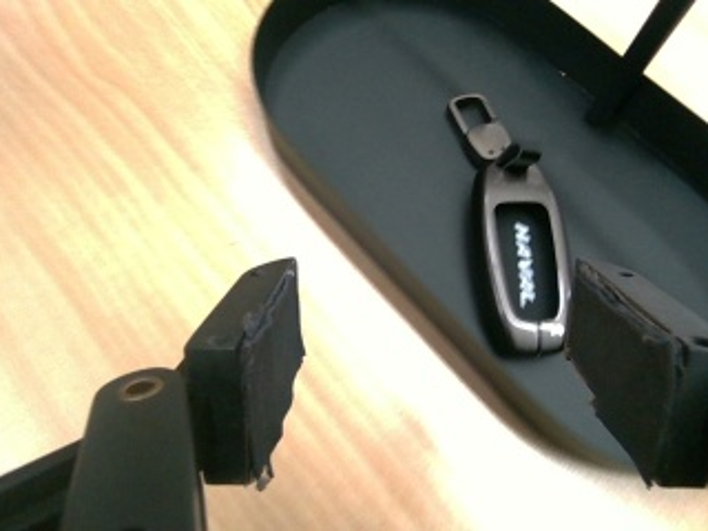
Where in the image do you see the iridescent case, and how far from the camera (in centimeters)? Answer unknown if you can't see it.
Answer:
unknown
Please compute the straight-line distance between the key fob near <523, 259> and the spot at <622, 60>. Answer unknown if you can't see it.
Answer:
10.3 cm
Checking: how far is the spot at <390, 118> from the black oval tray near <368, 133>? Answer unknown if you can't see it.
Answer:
1.5 cm
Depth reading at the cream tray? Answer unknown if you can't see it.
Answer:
unknown
